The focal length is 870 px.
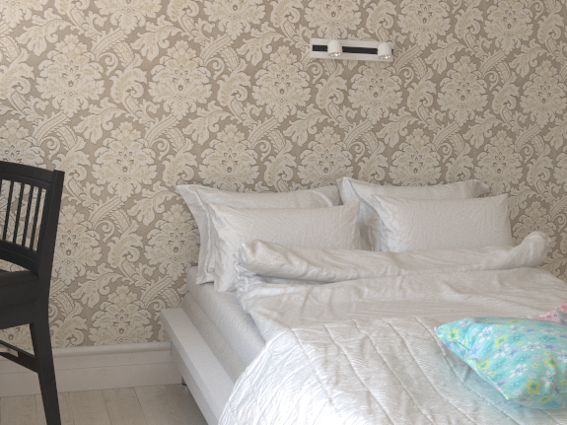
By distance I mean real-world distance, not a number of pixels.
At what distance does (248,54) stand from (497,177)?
44.9 inches

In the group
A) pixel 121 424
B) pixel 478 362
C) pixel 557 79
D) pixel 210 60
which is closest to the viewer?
pixel 478 362

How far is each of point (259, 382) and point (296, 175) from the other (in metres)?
1.32

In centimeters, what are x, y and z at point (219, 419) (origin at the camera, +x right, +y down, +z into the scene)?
(-15, 49, 212)

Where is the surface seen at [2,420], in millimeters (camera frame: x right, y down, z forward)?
(-894, 660, 2839)

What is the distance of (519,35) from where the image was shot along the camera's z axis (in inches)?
134

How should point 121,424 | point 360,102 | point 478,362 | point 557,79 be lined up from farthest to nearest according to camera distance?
point 557,79
point 360,102
point 121,424
point 478,362

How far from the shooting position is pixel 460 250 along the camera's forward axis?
296cm

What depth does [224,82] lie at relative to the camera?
3.08 m

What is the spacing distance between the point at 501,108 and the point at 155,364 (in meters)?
1.66

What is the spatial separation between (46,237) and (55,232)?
0.09 feet

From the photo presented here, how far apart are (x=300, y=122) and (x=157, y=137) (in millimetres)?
528

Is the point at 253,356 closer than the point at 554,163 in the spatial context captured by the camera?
Yes

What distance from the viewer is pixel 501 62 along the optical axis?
340 cm

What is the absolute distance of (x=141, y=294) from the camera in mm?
3127

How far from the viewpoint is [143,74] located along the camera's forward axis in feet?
9.82

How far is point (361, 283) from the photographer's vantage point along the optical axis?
263 cm

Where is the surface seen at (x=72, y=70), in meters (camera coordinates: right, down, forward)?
(-0.71, -0.48, 2.92)

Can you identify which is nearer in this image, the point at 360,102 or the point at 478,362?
the point at 478,362

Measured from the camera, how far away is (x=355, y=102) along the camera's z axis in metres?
3.24

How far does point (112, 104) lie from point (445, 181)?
1.32 m

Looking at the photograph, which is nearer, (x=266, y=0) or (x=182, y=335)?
(x=182, y=335)

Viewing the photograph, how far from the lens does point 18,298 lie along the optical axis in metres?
2.30
